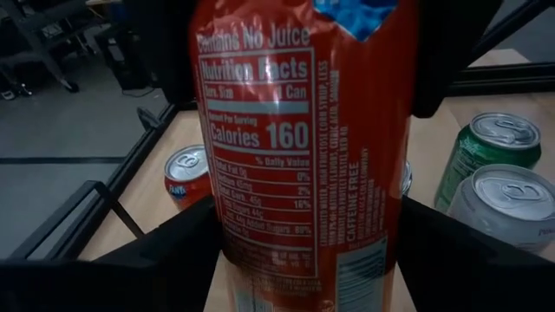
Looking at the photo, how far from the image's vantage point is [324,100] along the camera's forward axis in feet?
0.209

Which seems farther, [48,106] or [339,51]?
[48,106]

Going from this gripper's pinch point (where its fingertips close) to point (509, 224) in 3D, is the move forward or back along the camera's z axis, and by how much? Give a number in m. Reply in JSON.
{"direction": "forward", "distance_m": 0.081}

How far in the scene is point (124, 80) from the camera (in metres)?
2.655

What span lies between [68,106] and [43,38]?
2.702ft

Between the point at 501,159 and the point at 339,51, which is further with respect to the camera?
the point at 501,159

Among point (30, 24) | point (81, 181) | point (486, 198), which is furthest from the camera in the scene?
point (30, 24)

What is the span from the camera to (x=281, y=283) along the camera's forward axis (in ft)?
0.268

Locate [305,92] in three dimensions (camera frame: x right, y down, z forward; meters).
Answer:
(0.006, -0.015, 0.063)

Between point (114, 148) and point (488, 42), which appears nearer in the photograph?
point (488, 42)

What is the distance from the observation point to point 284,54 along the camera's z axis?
61 millimetres

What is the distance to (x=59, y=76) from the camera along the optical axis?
9.317 feet

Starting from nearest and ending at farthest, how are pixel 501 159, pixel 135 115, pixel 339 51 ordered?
pixel 339 51 < pixel 501 159 < pixel 135 115

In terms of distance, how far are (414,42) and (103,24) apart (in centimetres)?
397.4

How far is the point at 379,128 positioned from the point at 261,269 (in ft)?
0.171

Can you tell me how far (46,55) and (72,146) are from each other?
133.1 centimetres

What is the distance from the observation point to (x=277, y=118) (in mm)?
66

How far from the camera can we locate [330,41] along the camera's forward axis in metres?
0.060

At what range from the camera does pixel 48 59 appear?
2750mm

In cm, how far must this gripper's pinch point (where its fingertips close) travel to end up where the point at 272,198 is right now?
4.0

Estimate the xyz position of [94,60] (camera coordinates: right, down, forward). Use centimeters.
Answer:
(-225.2, -119.9, 337.8)

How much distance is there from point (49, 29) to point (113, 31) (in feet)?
3.410

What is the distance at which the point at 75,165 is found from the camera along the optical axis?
6.337 ft

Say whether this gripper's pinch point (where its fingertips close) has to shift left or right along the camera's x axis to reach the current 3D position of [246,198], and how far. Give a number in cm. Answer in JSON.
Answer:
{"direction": "left", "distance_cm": 1.9}

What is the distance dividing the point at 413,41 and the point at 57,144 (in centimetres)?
272.9

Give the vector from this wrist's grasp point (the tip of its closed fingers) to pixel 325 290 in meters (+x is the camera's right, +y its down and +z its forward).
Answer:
(0.003, 0.019, -0.029)

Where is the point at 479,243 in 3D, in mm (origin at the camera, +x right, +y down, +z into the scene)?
(49, 20, 67)
